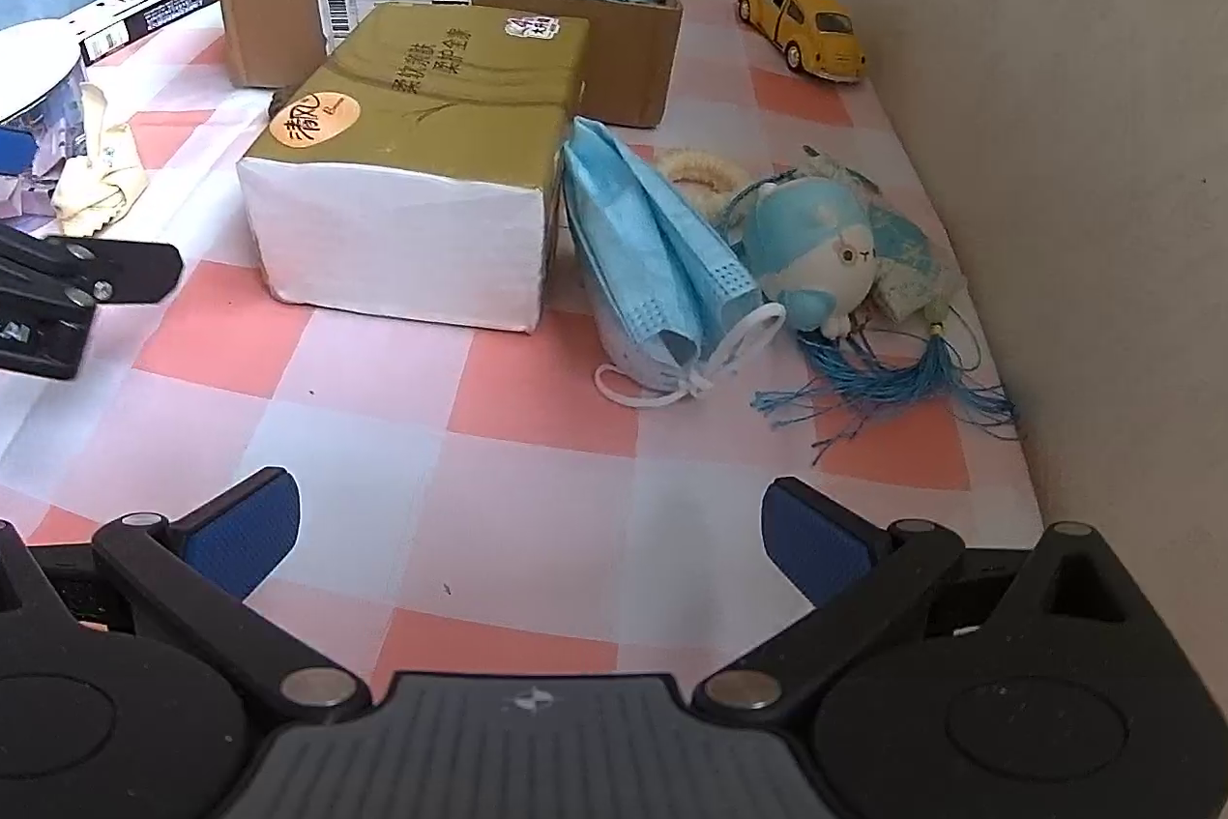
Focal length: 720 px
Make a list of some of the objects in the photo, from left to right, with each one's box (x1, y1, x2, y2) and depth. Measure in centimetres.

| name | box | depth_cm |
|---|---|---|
| cardboard box | [238, 4, 589, 331] | 19.9 |
| blue face mask | [564, 119, 784, 407] | 18.9 |
| beige ring | [655, 149, 752, 220] | 29.3 |
| blue plush toy | [724, 177, 876, 339] | 22.0 |
| blue tassel | [752, 324, 1018, 463] | 22.4 |

